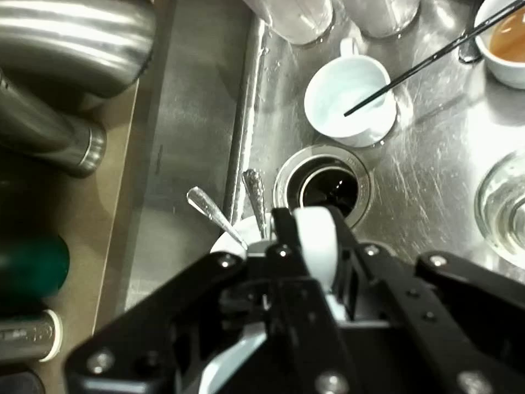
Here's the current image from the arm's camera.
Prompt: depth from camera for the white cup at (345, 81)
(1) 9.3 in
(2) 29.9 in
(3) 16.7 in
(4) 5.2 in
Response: (3)

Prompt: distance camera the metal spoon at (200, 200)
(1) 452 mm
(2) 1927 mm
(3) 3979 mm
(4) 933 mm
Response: (1)

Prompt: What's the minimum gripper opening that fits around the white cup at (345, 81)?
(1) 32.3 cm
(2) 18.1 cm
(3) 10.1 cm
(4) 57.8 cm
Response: (3)

